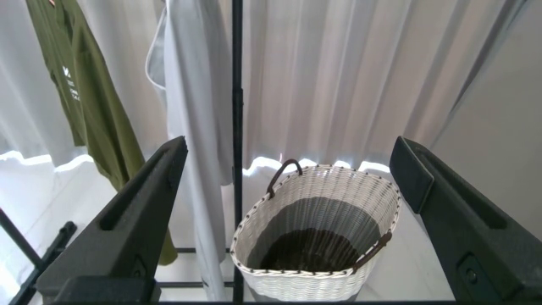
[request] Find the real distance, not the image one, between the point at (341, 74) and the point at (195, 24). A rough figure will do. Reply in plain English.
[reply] approx 1.0 meters
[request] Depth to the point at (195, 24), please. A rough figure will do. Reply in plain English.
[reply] The point at (195, 24) sits about 0.5 meters away.
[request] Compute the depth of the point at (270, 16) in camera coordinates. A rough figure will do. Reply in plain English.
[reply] Its depth is about 1.1 meters.
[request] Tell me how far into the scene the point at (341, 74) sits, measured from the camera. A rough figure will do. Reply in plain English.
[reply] Somewhere near 1.3 meters.
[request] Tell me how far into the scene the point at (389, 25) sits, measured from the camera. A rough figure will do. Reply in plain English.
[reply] Roughly 1.2 meters.
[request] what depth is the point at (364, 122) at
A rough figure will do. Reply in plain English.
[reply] The point at (364, 122) sits about 1.5 meters away.
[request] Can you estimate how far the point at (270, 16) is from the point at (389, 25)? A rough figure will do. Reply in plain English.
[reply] 0.5 meters or so.
